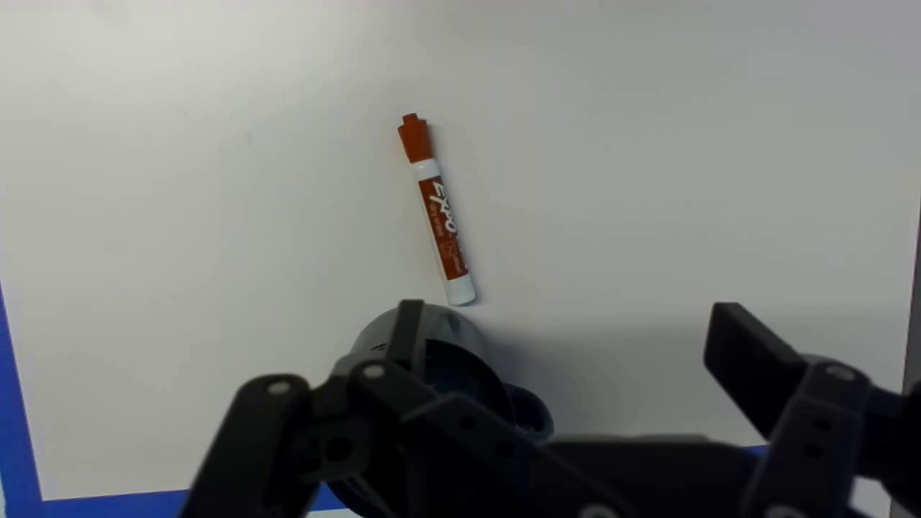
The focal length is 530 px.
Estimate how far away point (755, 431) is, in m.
0.384
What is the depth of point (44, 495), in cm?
36.1
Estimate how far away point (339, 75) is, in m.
0.325
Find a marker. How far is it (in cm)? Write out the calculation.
Position in the image: (440, 216)
Endpoints: (408, 113), (465, 304)
Apparent size = sqrt((465 - 408)**2 + (304 - 113)**2) = 199 px
Actual size ~ 12.8 cm
Depth = focal length * actual size / apparent size = 530 * 12.8 / 199 = 34.1 cm
